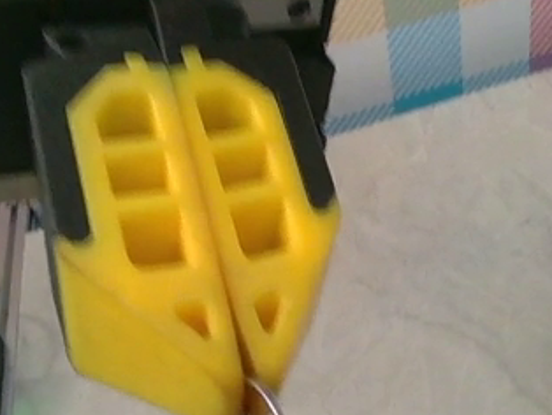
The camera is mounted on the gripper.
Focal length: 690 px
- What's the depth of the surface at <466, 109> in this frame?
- 747 mm
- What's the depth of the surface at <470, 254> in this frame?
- 568 mm
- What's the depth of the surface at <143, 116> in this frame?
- 125 mm
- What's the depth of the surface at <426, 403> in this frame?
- 460 mm
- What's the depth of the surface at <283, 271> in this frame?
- 116 mm
